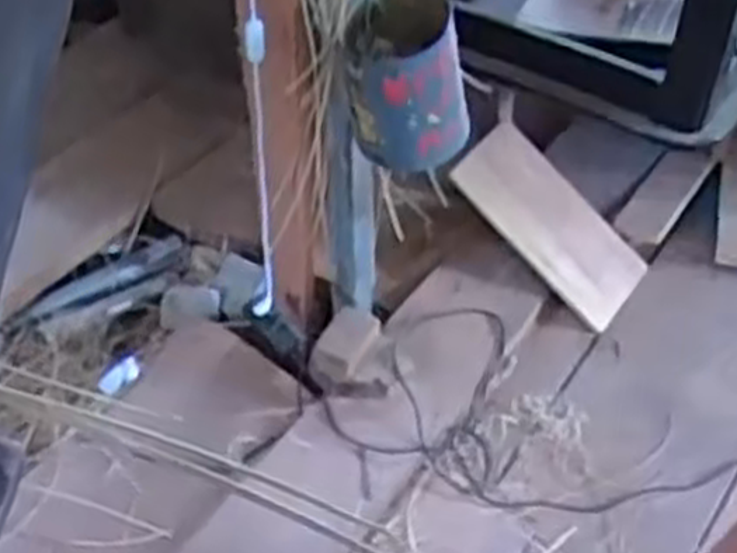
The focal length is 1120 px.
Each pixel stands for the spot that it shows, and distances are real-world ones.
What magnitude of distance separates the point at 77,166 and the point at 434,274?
69.6 cm

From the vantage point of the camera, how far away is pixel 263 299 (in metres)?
1.816

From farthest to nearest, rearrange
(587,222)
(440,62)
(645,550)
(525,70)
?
(587,222) → (525,70) → (645,550) → (440,62)

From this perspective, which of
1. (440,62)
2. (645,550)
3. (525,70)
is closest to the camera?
(440,62)

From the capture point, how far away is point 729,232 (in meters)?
1.944

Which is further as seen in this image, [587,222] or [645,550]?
[587,222]

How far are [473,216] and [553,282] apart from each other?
0.176 m

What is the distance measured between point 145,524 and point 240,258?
0.565m

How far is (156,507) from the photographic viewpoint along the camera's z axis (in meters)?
1.651

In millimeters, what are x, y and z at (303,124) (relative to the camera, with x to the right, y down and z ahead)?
(-91, -215, 1570)

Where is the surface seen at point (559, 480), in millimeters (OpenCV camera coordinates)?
(284, 303, 1672)

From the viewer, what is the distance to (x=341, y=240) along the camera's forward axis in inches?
70.12

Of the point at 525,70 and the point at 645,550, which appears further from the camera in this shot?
the point at 525,70

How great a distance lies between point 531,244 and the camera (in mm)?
1887

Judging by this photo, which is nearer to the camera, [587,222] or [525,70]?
[525,70]

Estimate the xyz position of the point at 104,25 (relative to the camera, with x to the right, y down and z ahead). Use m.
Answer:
(-0.628, -0.597, 2.654)

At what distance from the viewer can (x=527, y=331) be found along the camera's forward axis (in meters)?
1.860

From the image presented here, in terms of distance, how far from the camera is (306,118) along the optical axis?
1.561 meters

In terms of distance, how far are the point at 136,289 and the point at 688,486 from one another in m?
1.041

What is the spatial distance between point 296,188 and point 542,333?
0.487 meters

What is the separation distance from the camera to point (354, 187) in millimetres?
1708

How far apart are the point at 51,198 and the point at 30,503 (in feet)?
2.079

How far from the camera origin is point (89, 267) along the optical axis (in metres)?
2.121
